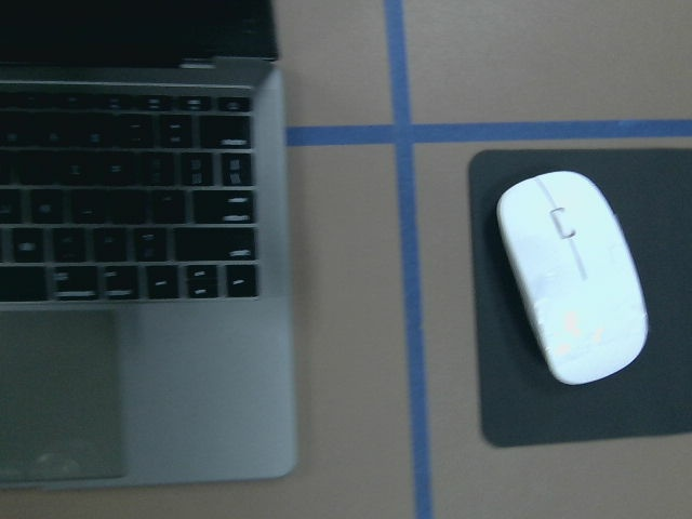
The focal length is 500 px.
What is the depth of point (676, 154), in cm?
28.2
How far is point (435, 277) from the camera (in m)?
0.272
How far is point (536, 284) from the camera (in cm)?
25.8
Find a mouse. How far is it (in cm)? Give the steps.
Pixel: (560, 231)
Opposite edges: (542, 174), (609, 375)
Size in the image = sqrt((609 - 542)^2 + (375 - 174)^2) = 212 px
True size: about 11.2 cm
Distance = focal length * true size / size in the image = 500 * 11.2 / 212 = 26.4 cm
